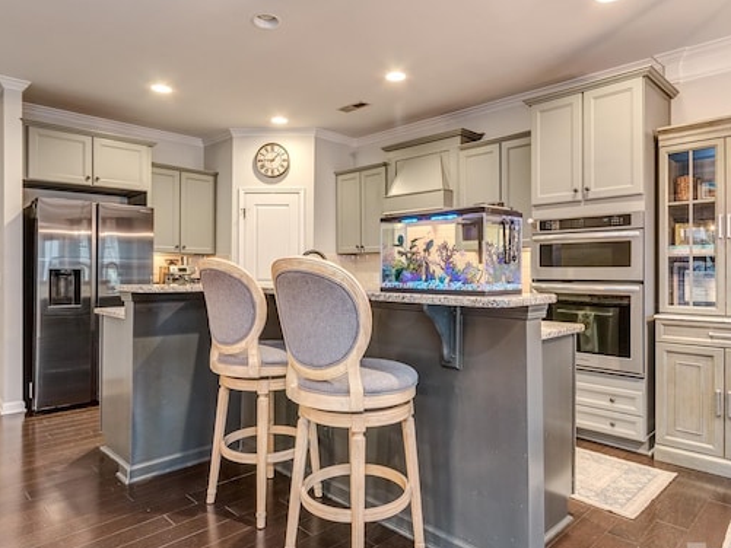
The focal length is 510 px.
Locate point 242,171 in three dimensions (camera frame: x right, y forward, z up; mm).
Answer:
(-1317, 5469, 1105)

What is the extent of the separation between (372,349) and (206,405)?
4.25 feet

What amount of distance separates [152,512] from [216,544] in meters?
0.49

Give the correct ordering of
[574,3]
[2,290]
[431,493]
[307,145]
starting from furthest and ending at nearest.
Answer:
[307,145] → [2,290] → [574,3] → [431,493]

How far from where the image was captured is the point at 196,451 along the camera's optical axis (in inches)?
120

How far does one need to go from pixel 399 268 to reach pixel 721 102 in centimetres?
278

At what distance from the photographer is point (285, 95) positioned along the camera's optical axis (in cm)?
435

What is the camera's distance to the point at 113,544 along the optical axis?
2134 millimetres

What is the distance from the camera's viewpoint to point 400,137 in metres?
5.39

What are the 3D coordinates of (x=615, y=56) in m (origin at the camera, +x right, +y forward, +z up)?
(1.72, 3.48, 1.50)

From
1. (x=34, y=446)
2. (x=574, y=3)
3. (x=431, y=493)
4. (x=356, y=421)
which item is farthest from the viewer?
(x=34, y=446)

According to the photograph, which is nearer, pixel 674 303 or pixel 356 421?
pixel 356 421

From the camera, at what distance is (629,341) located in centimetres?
321

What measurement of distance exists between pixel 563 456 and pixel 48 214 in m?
4.19

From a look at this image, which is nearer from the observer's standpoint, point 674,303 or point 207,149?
point 674,303

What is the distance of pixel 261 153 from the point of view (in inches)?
215

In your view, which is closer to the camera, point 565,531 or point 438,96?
point 565,531

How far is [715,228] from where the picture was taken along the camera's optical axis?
3.05 m

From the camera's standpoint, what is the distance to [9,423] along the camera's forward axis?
3846 millimetres

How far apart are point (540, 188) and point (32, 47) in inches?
142

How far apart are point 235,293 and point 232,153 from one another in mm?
3571

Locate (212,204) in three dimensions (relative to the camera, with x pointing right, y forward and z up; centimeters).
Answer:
(-171, 567, 77)

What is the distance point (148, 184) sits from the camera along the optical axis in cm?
498
